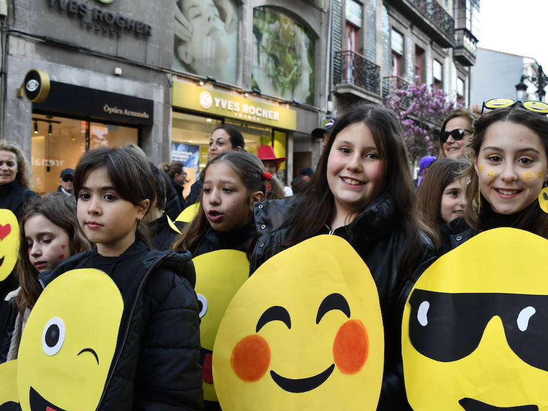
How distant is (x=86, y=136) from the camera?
10.5 meters

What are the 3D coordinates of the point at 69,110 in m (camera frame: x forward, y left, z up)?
(9.89, 3.53, 1.64)

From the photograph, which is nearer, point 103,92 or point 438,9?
point 103,92

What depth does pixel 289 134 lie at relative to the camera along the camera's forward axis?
15450mm

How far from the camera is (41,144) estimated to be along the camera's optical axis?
9824 mm

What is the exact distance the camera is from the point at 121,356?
165cm

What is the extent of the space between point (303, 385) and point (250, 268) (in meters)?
0.54

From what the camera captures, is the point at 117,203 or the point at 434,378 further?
the point at 117,203

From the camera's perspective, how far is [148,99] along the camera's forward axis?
443 inches

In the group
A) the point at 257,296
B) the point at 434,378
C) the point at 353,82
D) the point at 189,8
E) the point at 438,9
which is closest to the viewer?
the point at 434,378

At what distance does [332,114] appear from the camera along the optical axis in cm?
1653

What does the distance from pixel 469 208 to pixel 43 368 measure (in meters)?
1.47

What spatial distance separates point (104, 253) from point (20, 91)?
8.31 metres

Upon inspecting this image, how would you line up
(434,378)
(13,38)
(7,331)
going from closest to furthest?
(434,378) < (7,331) < (13,38)

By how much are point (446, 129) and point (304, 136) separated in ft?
38.9

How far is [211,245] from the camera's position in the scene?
2442 mm

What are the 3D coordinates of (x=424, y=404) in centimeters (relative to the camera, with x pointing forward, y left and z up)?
(149, -42, -56)

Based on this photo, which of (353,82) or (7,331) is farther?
(353,82)

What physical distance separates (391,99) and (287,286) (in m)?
17.4

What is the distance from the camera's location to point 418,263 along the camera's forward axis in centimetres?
174

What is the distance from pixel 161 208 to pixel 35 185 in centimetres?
727

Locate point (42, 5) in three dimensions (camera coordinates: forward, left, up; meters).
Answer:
(9.53, 3.81, 3.30)

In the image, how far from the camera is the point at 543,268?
146 centimetres
